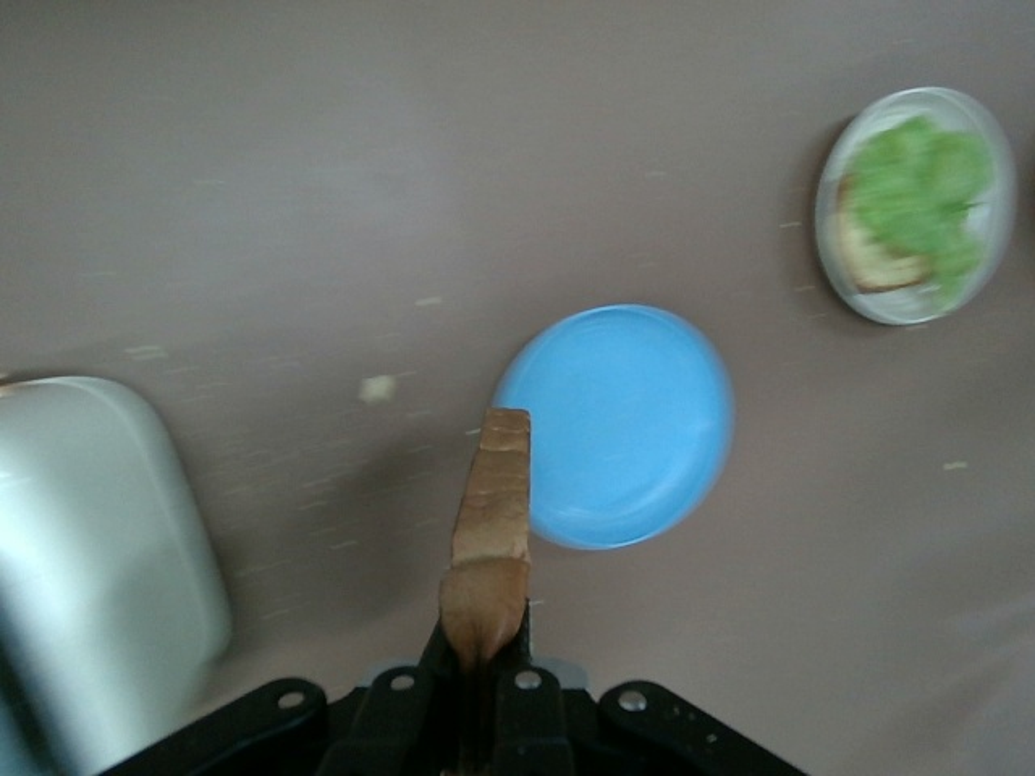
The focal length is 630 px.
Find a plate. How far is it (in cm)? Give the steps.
Position in the image: (954, 112)
Endpoints: (915, 89), (915, 322)
Apparent span = 322 − 89 = 233 px
True span ≈ 19.7 cm
Depth = focal length × true span / apparent span = 630 × 19.7 / 233 = 53.3 cm
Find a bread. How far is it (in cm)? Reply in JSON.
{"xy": [875, 267], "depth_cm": 53.9}
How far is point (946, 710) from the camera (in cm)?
68.8
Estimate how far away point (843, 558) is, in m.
0.615
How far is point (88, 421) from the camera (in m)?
0.353
